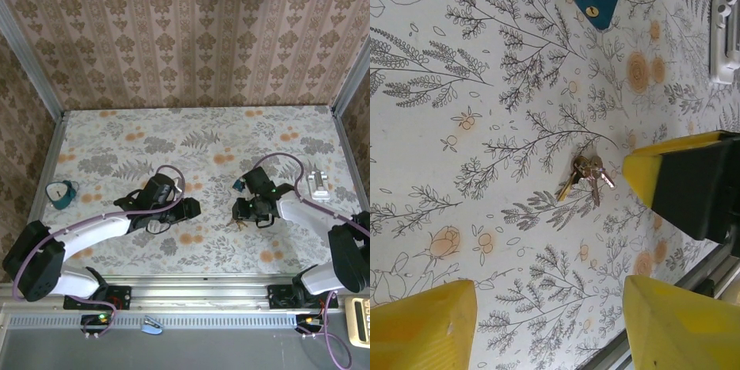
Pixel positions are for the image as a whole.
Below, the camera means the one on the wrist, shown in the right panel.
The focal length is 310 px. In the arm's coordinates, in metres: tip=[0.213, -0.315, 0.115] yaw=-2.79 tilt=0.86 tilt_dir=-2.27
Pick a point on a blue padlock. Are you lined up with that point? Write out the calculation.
Blue padlock: at (598, 6)
Going straight down, the gripper lands at: (418, 238)
Gap right in the image ≈ 0.133 m
Gap up in the image ≈ 0.156 m
Image right, in the arm's axes = (cos(yaw), sin(yaw)) = (cos(-2.79), sin(-2.79)) = (-0.939, -0.344)
Image up, in the arm's axes = (-sin(yaw), cos(yaw)) = (0.344, -0.939)
Move = gap right × image right + gap up × image up = 0.133 × (-0.939, -0.344) + 0.156 × (0.344, -0.939) = (-0.071, -0.192) m
Goal = tip + move = (0.213, -0.315) + (-0.071, -0.192) = (0.142, -0.507) m
Distance to move = √((-0.071)² + (-0.192)²) = 0.205 m
Lined up (within 0.02 m)? 0.205 ≥ 0.02, so no
